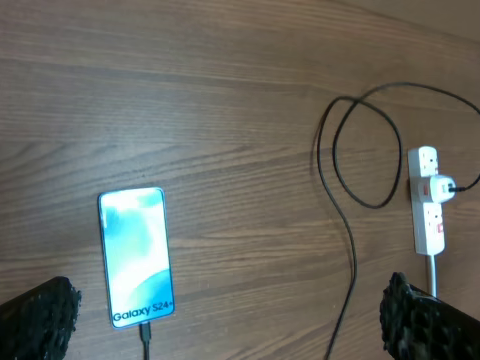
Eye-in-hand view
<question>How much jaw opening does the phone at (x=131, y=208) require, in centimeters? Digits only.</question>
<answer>7.3</answer>
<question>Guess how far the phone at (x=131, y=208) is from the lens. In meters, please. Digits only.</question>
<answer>0.384</answer>
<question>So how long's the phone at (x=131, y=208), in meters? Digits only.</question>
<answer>0.158</answer>
